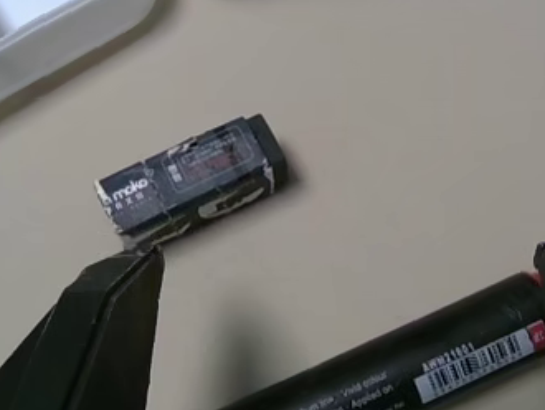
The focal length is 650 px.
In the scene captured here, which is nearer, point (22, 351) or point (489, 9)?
point (22, 351)

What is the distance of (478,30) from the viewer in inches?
6.97

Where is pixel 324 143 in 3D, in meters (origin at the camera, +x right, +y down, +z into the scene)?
(0.013, -0.016, 0.168)

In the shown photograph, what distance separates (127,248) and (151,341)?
0.047m

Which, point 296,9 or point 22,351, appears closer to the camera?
point 22,351

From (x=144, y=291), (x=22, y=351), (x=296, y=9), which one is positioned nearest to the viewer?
(x=22, y=351)

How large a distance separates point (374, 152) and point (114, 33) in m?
0.078

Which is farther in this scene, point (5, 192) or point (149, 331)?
point (5, 192)

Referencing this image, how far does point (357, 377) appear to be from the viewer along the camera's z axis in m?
0.133

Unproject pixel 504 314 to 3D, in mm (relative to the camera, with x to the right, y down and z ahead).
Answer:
(49, 23, 135)

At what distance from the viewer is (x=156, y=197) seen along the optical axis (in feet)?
0.495

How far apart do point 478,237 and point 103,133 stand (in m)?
0.099

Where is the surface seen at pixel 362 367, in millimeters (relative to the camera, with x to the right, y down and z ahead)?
(19, 34, 134)

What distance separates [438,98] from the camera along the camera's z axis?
17.0cm

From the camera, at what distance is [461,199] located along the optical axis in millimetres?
160

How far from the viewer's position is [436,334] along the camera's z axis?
13.5 centimetres

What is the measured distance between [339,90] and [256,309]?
0.205ft

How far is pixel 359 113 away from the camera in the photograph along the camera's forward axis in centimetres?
17.0

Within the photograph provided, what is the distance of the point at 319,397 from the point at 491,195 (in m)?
0.067

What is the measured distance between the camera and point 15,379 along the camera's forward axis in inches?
3.27

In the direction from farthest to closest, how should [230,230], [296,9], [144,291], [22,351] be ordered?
[296,9], [230,230], [144,291], [22,351]

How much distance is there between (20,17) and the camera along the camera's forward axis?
0.184 m
